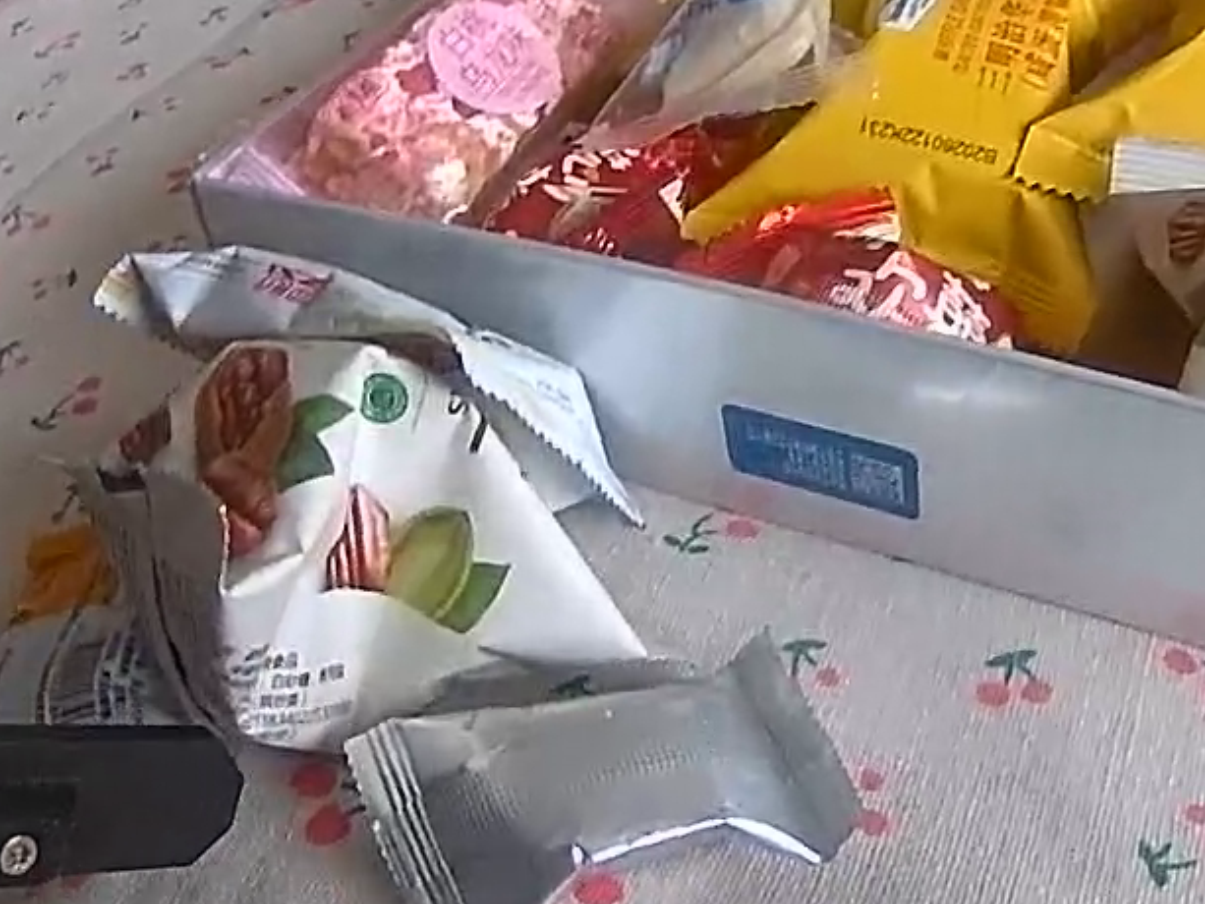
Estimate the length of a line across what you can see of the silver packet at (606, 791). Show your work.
Physical size ~ 6.0 cm
Edge pixels: (391, 874), (811, 712)
Apparent size = sqrt((811 - 391)**2 + (874 - 712)**2) = 450 px
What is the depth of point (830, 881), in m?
0.188
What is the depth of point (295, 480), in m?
0.167
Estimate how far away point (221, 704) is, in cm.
17.7
